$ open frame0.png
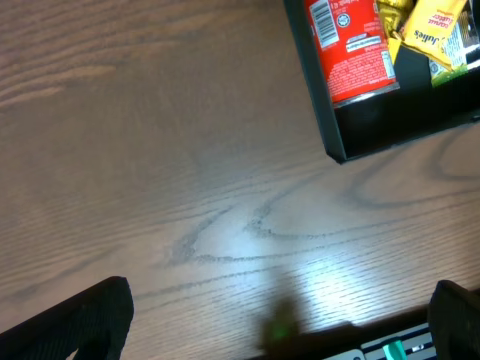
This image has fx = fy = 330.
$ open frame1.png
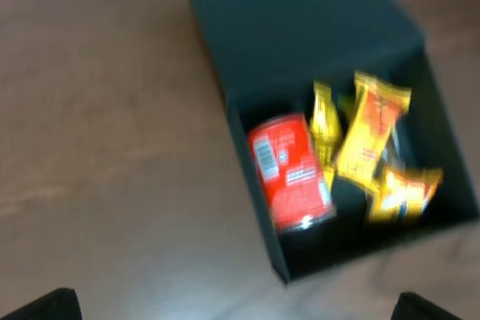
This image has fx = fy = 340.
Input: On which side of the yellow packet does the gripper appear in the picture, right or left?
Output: left
